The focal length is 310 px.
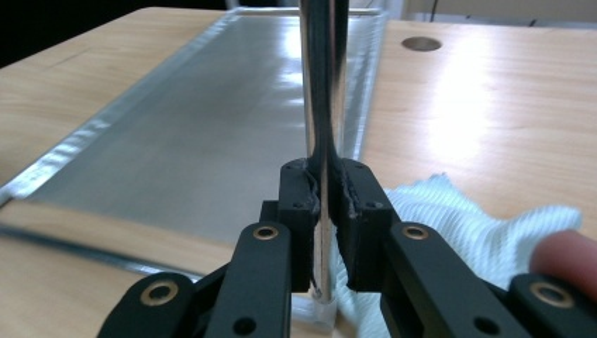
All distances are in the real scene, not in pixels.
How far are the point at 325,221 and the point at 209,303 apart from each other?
39 millimetres

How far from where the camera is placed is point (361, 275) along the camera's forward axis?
78 mm

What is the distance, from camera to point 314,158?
0.08 metres

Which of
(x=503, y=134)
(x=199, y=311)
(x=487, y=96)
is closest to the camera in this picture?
(x=199, y=311)

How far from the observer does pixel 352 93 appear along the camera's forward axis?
31.6 centimetres

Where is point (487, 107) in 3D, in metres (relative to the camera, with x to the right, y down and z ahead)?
(0.176, -0.057, 0.282)

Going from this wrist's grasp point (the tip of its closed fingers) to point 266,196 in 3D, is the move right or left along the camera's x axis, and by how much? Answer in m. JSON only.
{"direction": "left", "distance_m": 0.031}

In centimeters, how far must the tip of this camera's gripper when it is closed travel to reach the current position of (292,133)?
16.7

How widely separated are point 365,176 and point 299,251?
3.0 cm

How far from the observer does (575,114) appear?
265 mm

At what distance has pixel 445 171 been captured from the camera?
0.23 metres

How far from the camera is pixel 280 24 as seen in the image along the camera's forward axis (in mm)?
486

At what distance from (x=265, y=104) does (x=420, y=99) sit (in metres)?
0.15

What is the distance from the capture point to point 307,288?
80mm

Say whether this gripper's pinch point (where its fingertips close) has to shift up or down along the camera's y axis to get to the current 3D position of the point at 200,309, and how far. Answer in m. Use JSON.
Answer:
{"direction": "down", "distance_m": 0.022}

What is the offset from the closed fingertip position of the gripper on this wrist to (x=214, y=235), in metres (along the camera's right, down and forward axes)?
(-0.063, 0.037, 0.087)

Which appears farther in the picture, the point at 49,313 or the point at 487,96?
the point at 487,96

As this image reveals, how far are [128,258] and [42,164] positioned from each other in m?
0.15

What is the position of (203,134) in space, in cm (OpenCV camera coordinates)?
(-8.7, -3.1, 28.2)

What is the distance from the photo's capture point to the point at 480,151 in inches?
9.43

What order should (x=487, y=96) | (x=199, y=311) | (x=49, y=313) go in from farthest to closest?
(x=487, y=96) → (x=49, y=313) → (x=199, y=311)

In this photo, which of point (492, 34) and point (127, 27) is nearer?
point (492, 34)

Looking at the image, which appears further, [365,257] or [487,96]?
[487,96]

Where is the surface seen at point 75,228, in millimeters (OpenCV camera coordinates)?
(-155, 42, 212)

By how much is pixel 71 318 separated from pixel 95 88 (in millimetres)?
298

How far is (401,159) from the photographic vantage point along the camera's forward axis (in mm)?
239

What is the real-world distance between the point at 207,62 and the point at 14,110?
22.1cm
